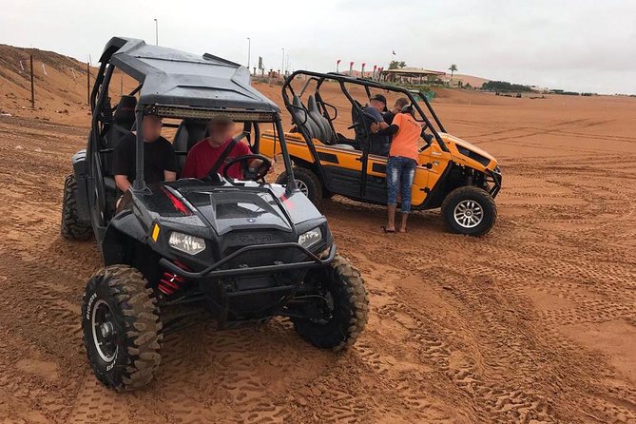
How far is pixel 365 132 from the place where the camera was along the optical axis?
7344mm

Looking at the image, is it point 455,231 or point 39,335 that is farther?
point 455,231

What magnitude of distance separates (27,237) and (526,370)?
16.5 ft

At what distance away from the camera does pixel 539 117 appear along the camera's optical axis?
101ft

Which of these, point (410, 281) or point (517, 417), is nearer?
point (517, 417)

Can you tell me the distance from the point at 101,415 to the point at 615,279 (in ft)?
16.7

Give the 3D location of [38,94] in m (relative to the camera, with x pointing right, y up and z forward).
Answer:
(-13.49, 5.67, 25.56)

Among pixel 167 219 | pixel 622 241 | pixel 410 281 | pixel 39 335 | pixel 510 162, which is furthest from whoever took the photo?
pixel 510 162

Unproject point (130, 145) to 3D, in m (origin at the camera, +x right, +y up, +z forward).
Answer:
(-1.33, 0.47, 3.76)

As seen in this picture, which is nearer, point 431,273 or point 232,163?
point 232,163

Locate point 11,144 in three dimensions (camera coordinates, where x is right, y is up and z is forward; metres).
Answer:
(-6.70, 1.47, 11.59)

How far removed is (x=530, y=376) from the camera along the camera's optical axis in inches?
144

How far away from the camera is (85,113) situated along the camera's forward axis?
23578 mm

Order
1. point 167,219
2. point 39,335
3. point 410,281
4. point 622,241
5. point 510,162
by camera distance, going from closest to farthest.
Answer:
point 167,219 < point 39,335 < point 410,281 < point 622,241 < point 510,162

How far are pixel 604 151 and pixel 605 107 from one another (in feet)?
94.4

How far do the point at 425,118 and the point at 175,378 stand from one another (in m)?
4.92

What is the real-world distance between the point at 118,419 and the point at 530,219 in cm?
684

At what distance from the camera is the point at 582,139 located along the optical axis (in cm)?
2027

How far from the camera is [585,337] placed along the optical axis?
4266 millimetres

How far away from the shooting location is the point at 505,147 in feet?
57.1

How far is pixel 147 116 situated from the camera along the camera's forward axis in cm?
337

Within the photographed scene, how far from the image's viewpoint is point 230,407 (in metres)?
3.04

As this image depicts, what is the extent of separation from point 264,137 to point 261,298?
3902mm
